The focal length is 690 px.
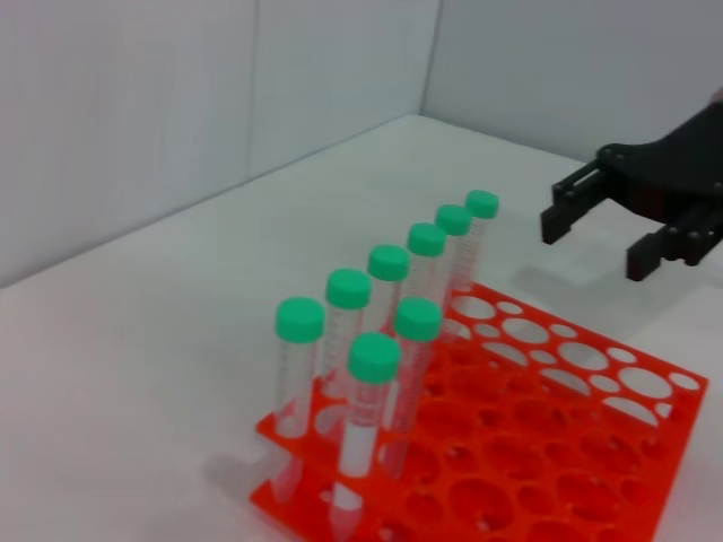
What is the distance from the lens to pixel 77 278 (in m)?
0.496

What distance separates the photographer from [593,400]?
0.400 metres

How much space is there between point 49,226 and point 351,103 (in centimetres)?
42.6

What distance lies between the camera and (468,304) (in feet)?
1.500

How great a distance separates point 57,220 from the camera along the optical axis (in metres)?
0.498

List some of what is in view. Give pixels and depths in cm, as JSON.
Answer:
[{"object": "rack", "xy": [566, 452], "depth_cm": 35.8}, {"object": "tubes", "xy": [373, 359], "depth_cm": 26.8}]

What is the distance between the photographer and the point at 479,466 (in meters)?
0.333

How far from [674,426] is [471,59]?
671 millimetres

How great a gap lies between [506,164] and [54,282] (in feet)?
1.844

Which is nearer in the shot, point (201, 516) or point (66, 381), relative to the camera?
point (201, 516)

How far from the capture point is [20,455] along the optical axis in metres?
0.349

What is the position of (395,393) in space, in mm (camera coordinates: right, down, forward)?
(19, 55, 315)

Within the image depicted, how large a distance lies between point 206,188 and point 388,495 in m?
0.412

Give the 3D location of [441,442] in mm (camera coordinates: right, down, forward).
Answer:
(43, 83, 341)

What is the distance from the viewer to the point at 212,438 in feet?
1.241

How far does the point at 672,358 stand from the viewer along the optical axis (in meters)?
0.522

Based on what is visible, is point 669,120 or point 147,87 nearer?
point 147,87

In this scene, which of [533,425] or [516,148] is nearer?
[533,425]
